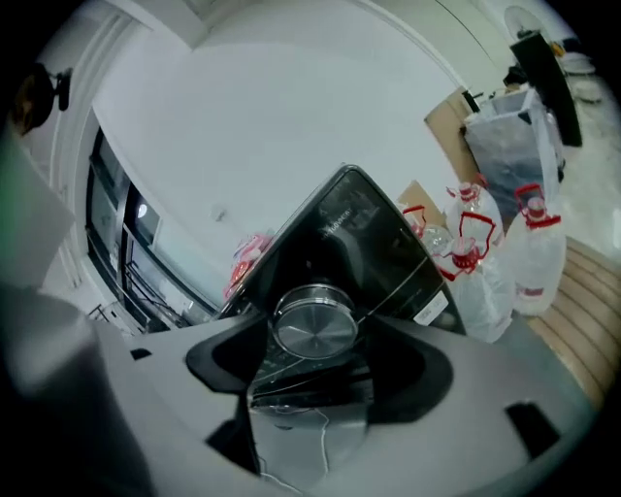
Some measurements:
Input: Figure out the depth difference between point [306, 134] and the closer point [440, 308]
Use centimetres. Use a full sentence.
Output: From the camera, point [306, 134] is more distant than point [440, 308] by 55.3 cm.
Input: Figure out the depth difference between point [383, 176] and the closer point [270, 352]
Use centimetres. Use a full sentence.
Output: From the camera, point [383, 176] is more distant than point [270, 352] by 62.9 cm.
Input: Figure out the depth difference between point [388, 177] and the closer point [310, 353]
Use centimetres. Use a full sentence.
Output: From the camera, point [388, 177] is more distant than point [310, 353] by 64.3 cm.
Input: Say the depth of point [375, 165]. Use centimetres. Use a full sentence.
Output: The distance between the camera and point [375, 165] comes out to 73.2 cm.
Input: How far do you reckon point [270, 352] is from point [310, 353], in centimetres? Use a full sentence.
Output: Point [270, 352] and point [310, 353] are 4.5 cm apart.
